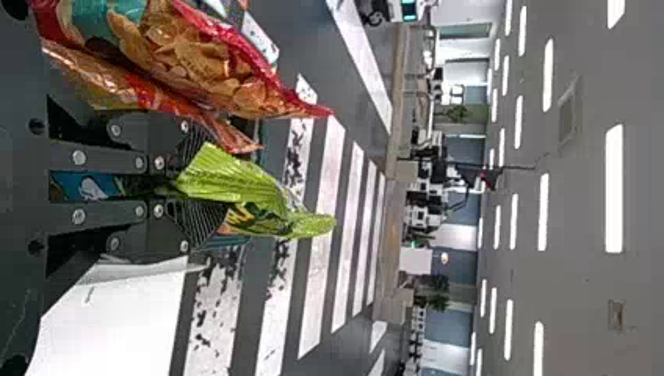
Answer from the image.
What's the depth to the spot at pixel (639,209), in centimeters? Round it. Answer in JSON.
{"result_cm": 288}
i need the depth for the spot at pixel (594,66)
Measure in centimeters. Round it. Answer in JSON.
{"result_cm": 410}
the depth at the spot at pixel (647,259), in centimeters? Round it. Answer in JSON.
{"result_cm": 273}
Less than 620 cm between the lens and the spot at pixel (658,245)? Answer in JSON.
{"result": true}
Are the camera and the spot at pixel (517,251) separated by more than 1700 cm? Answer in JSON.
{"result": false}
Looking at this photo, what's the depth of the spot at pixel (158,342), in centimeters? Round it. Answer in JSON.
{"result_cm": 45}
